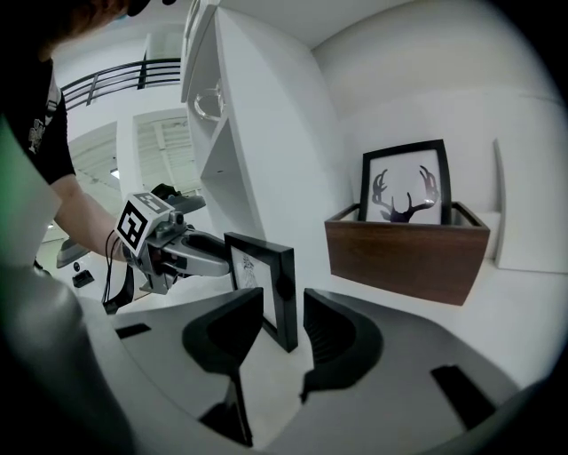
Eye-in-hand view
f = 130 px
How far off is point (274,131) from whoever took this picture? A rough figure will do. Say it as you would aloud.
thirteen centimetres
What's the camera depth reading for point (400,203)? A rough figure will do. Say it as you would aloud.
eighteen centimetres
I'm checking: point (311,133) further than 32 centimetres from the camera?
no
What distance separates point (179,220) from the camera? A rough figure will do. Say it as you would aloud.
twenty centimetres
